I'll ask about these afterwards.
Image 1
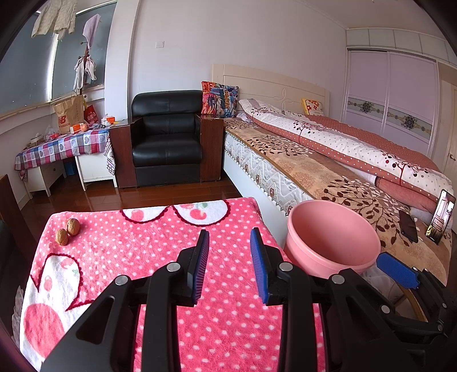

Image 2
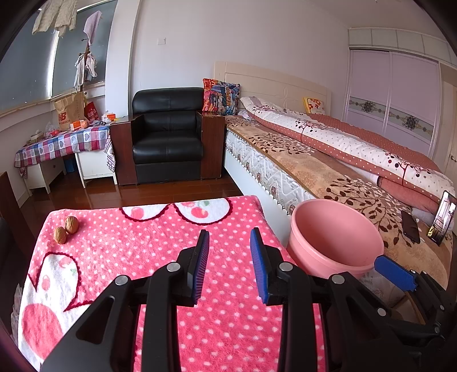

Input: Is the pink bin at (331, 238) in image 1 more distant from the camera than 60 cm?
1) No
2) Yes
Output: 1
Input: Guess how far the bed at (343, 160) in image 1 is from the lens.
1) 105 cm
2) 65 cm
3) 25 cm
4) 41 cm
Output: 2
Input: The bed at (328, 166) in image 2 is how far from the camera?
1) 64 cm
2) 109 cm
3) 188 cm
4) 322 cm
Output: 1
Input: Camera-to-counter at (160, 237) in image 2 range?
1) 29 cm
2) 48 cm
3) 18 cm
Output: 1
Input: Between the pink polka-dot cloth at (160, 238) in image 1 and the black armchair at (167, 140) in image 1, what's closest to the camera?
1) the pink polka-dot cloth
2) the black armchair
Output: 1
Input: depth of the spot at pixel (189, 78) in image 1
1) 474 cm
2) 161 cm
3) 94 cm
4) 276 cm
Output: 2
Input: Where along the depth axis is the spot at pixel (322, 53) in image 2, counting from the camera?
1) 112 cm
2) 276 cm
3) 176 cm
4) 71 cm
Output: 3
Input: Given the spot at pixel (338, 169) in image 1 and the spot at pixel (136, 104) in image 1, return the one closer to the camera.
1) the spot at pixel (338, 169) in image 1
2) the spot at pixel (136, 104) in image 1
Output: 1
